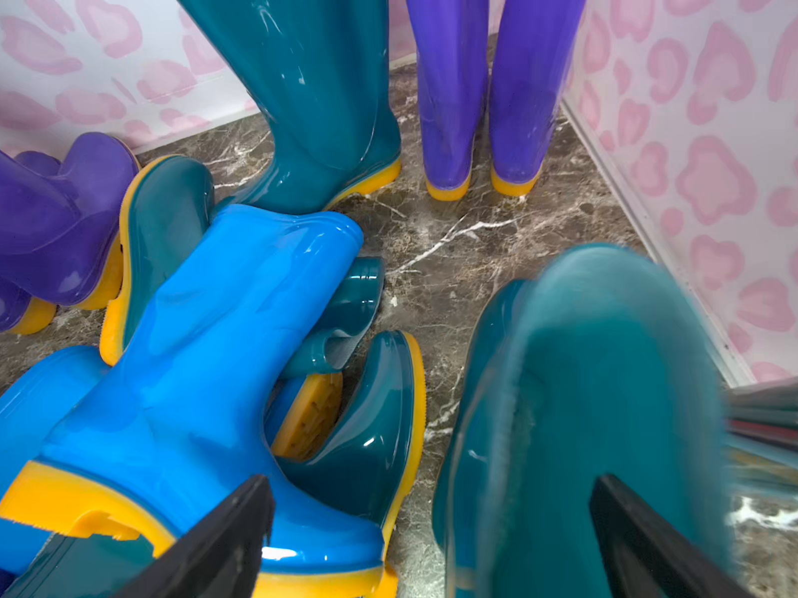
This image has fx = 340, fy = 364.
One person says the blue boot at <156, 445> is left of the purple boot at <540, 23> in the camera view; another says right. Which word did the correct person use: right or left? left
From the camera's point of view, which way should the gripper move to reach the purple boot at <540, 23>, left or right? right
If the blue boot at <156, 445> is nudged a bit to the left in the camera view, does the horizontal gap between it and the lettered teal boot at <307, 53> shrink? no
